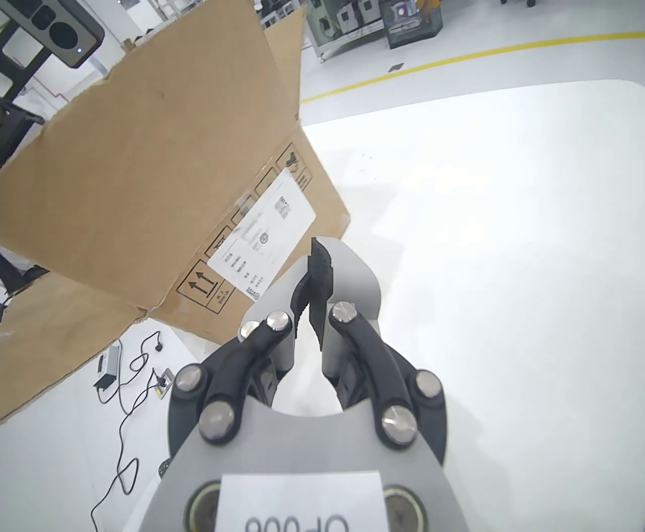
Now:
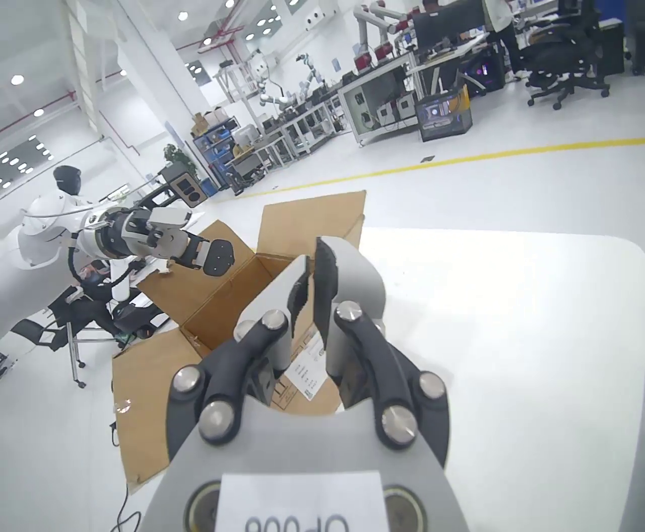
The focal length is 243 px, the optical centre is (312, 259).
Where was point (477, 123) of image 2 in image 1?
[448, 24]
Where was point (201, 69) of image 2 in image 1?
out of view
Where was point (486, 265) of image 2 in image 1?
[468, 131]
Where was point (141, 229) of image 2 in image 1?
out of view
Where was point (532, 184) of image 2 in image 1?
[507, 85]
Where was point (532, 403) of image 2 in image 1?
[535, 265]
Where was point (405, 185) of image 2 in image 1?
[373, 99]
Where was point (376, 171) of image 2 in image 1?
[340, 88]
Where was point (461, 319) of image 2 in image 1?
[440, 191]
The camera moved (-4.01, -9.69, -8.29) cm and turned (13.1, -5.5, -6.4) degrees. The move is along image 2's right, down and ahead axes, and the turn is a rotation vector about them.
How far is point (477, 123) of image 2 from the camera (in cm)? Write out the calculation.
Match in image 1: (448, 24)
Lens distortion: too large to triangulate
Depth ~ 247.9 cm
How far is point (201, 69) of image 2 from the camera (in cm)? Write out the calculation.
Match in image 1: out of view, so can't triangulate
Depth ~ 531.1 cm
